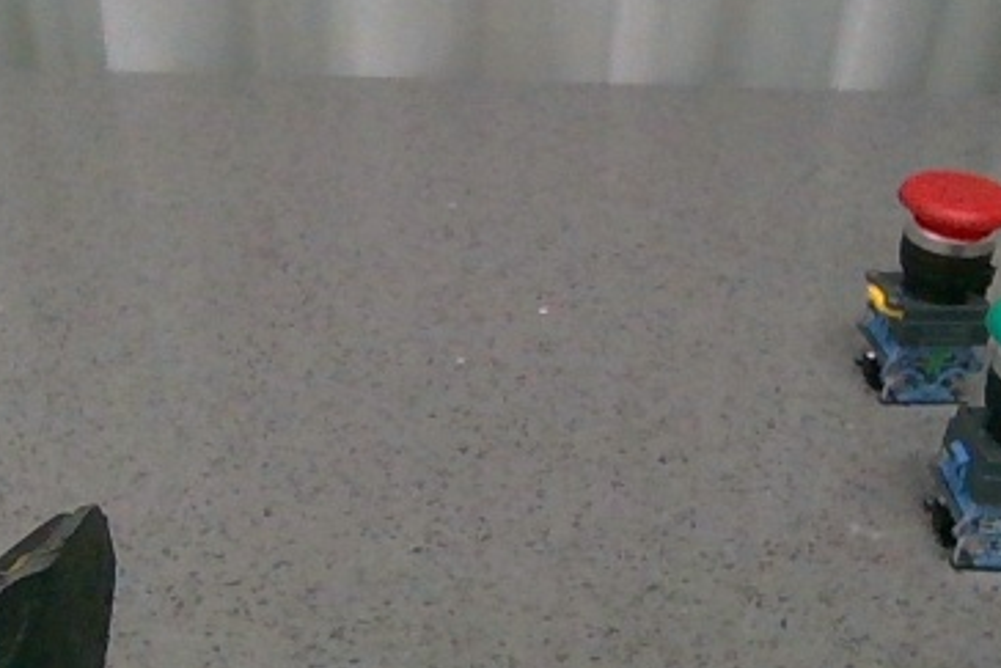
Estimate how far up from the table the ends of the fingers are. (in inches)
5.9 inches

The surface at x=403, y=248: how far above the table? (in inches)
0.0 inches

